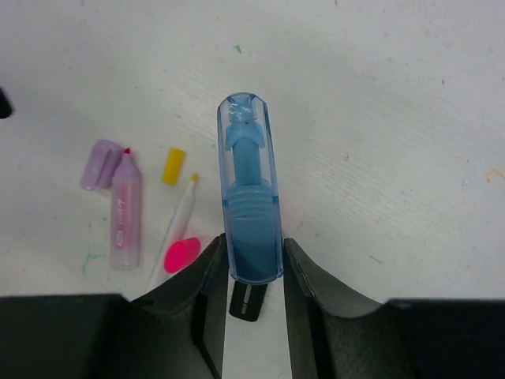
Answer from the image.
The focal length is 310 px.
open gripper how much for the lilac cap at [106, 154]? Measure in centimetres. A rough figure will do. about 2 cm
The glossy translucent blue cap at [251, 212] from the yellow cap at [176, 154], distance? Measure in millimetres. about 153 mm
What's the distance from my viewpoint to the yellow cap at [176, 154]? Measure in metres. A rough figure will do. about 0.26 m
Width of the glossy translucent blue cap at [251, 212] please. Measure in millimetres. about 23 mm
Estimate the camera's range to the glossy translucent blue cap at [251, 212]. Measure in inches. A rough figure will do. about 5 in
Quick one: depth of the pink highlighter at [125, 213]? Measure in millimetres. about 255 mm
